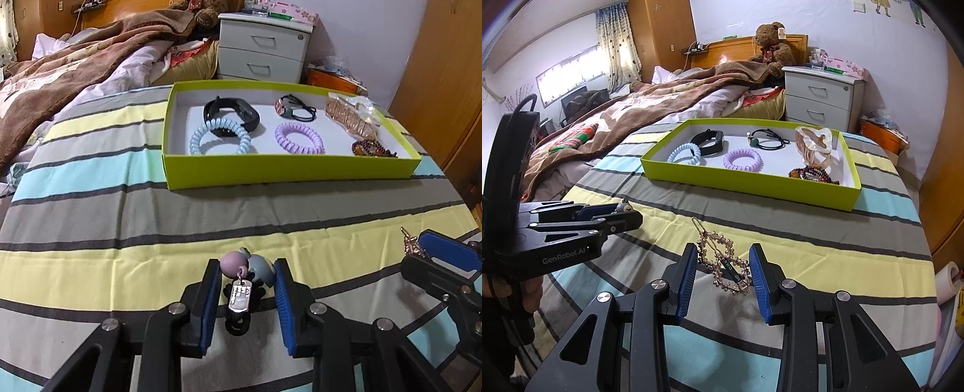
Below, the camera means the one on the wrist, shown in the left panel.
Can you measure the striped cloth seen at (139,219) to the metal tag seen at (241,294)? Straight line: 3.8 inches.
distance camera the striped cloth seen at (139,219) About 6.0 inches.
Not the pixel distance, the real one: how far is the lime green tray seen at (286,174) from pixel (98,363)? It's about 6.8 inches.
